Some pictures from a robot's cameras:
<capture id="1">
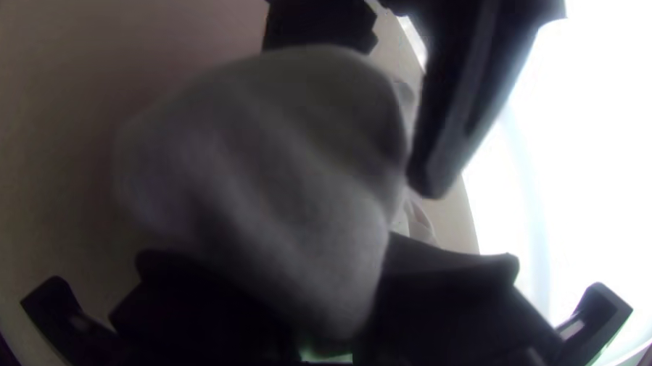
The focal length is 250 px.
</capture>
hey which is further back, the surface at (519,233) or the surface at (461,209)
The surface at (519,233) is deeper.
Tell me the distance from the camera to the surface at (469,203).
Around 47.9 cm.
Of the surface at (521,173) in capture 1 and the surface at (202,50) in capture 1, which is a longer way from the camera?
The surface at (521,173) in capture 1 is further away.
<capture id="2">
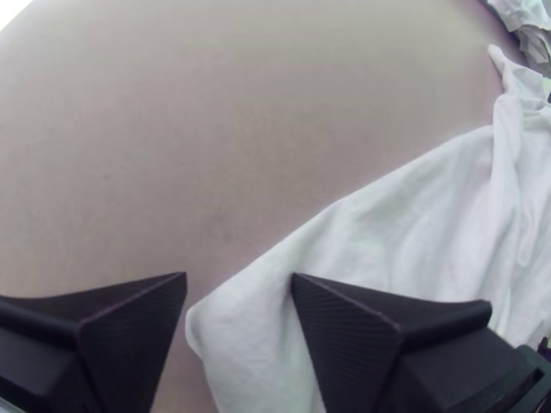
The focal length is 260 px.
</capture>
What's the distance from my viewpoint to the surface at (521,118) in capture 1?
I'd estimate 46.7 cm.
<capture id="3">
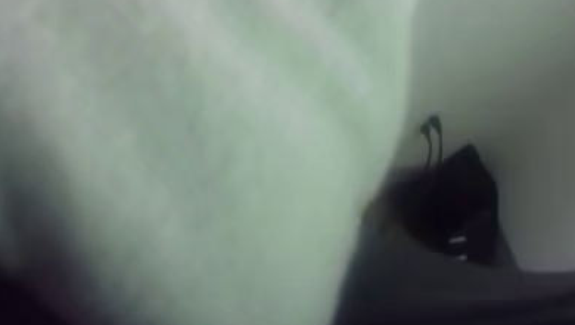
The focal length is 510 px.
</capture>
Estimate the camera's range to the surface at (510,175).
Its depth is about 147.1 cm.
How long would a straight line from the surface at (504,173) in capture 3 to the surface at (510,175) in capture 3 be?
Looks like 2.4 cm.
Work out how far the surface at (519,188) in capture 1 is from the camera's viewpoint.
48.9 cm.
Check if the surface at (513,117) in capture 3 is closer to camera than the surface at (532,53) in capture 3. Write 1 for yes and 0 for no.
0
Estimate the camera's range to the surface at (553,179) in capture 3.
About 133.1 cm.
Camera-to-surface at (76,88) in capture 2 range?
Close to 11.8 cm.
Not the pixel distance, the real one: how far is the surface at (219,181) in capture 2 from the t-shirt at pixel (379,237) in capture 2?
Approximately 8.5 cm.
